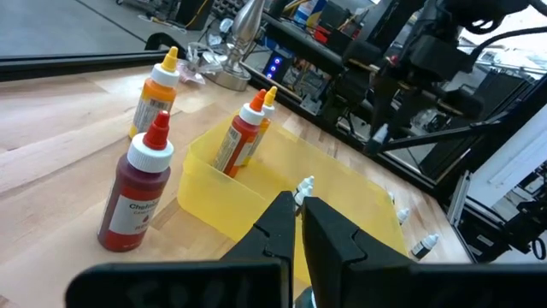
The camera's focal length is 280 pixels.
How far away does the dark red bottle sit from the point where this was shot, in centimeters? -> 19 cm
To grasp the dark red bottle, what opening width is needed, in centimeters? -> 3 cm
